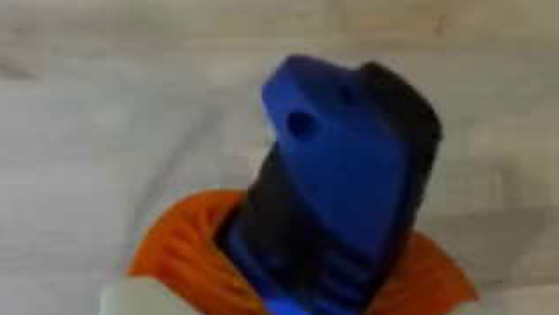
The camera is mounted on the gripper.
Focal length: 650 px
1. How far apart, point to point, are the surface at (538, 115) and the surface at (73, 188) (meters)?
0.264 m
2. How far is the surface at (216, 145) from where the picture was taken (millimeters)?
361 mm
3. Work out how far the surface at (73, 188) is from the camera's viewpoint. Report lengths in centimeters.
36.0 cm
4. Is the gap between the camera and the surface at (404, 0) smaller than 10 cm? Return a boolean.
false
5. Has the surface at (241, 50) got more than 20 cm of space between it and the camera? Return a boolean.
true
